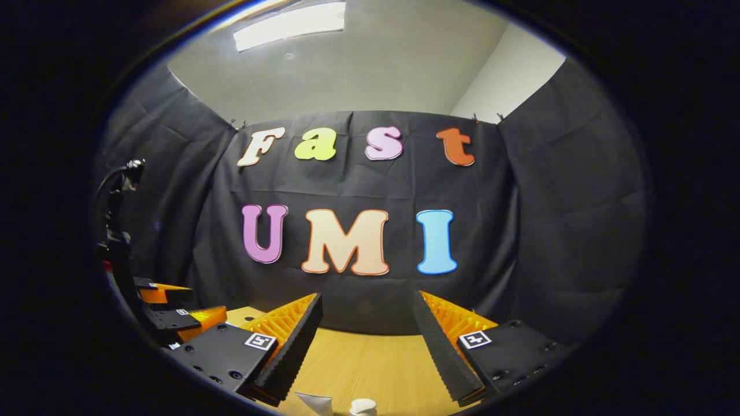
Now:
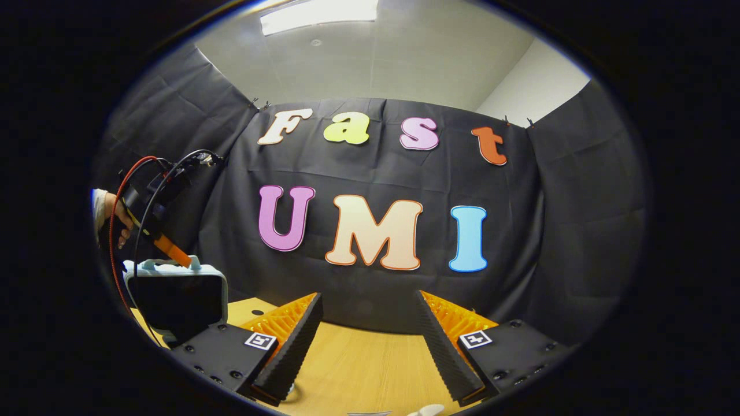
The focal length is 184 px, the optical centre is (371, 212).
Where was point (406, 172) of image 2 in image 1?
[371, 183]
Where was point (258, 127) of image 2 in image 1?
[237, 149]
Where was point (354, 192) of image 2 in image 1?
[323, 206]
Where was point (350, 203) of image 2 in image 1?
[320, 216]
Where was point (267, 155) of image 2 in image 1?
[246, 176]
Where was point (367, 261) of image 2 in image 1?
[339, 268]
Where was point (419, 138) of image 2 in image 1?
[383, 148]
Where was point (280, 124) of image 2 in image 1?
[256, 145]
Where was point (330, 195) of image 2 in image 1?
[302, 210]
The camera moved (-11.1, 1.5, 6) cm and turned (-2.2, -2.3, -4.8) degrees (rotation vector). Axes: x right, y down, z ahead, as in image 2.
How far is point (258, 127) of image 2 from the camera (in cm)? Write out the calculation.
Match in image 1: (237, 149)
Lens distortion: too large to triangulate
Depth ≈ 94.4 cm
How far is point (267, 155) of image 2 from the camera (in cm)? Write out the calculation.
Match in image 1: (246, 176)
Lens distortion: too large to triangulate
Depth ≈ 87.1 cm
